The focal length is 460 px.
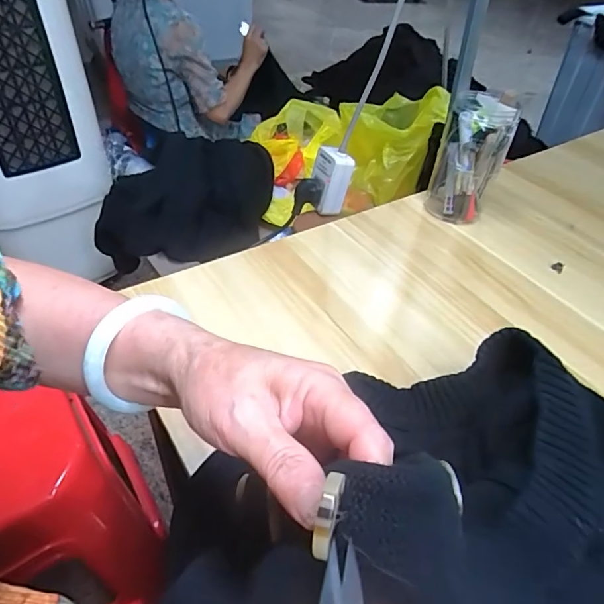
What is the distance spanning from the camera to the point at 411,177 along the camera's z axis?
2.596ft

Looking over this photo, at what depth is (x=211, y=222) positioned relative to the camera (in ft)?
2.732

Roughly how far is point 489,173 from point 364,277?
224 millimetres

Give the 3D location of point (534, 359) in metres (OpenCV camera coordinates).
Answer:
(0.175, 0.044, 0.347)

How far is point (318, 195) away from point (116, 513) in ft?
1.762

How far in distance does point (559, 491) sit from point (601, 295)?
1.205 feet

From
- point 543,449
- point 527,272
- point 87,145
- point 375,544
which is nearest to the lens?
point 375,544

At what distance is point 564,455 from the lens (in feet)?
0.994

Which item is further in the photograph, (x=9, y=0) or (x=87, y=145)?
(x=87, y=145)

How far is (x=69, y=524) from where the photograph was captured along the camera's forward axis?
0.577 m

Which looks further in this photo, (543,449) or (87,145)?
(87,145)

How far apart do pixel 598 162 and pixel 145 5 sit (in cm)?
120.2

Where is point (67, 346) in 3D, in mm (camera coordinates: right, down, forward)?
(-135, 25, 265)

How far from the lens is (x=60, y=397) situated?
1.979 ft

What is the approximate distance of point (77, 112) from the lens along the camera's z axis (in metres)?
1.114

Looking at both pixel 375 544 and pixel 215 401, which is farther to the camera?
pixel 215 401

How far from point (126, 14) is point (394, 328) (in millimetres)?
1338

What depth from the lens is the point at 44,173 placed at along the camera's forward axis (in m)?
1.116

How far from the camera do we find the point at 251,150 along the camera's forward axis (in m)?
0.879

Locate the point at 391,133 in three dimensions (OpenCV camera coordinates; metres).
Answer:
(0.138, -0.260, 0.710)

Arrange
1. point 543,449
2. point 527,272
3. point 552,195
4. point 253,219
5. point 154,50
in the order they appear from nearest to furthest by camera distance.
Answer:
point 543,449, point 527,272, point 552,195, point 253,219, point 154,50

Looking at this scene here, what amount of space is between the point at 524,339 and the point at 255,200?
0.595m

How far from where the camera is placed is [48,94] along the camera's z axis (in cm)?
103.7
